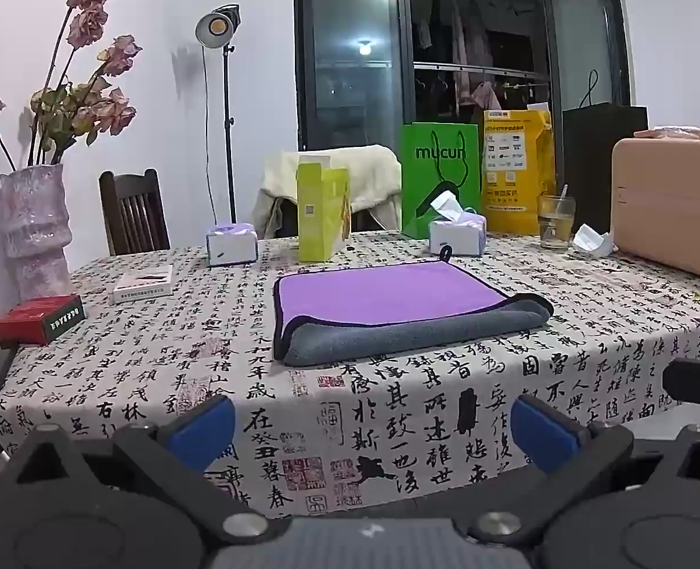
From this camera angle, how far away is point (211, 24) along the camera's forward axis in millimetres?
1710

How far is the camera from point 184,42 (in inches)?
73.98

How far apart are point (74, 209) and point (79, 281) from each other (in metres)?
0.254

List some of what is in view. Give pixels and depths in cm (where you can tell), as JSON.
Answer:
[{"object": "calligraphy-print cloth", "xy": [435, 399], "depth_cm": 35.9}, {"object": "yellow-green box", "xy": [323, 219], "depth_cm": 78.6}, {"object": "pink case", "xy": [684, 207], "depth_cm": 57.1}, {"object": "glass", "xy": [555, 224]}, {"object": "green bag", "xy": [440, 178], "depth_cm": 97.0}, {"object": "towel stand tissue boxes", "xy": [458, 233], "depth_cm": 78.7}]

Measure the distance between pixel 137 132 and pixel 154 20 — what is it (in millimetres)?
547

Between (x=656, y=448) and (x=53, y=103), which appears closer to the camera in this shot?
(x=656, y=448)

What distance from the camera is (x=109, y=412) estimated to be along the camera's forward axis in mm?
325

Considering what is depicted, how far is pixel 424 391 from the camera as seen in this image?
357 millimetres

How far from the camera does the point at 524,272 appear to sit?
2.175 feet

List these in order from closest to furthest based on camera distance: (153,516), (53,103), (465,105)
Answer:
(153,516), (53,103), (465,105)

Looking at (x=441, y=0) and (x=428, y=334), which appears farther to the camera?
(x=441, y=0)

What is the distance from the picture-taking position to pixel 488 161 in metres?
0.995

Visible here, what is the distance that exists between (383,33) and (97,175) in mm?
1934

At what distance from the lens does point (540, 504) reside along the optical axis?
6.1cm

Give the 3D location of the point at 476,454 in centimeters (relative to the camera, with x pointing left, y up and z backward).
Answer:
(-11.6, -15.9, -37.0)

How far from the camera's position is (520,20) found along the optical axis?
285.9cm

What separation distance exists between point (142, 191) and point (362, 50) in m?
1.621

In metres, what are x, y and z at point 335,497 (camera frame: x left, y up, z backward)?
(0.015, -0.194, -0.363)
